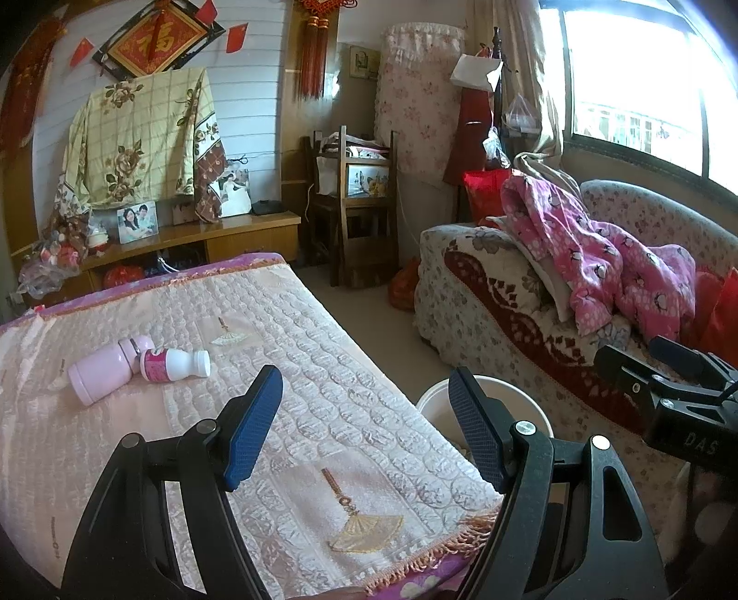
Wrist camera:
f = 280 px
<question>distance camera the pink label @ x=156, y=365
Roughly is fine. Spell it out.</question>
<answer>Thirty-two centimetres</answer>
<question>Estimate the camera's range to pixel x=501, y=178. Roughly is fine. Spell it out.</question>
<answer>Ninety centimetres</answer>
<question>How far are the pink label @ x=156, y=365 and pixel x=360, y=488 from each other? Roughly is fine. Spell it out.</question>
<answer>Thirty-two centimetres</answer>
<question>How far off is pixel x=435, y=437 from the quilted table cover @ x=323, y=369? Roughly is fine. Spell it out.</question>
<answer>Nineteen centimetres</answer>
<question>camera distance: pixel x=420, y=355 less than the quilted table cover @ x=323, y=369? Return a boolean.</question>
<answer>False</answer>
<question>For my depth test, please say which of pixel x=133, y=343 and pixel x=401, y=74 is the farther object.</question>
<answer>Pixel x=401, y=74</answer>
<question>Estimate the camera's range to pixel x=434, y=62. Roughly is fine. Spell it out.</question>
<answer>One hundred twenty-five centimetres</answer>
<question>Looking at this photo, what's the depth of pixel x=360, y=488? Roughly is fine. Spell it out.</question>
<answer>Twenty-four centimetres</answer>
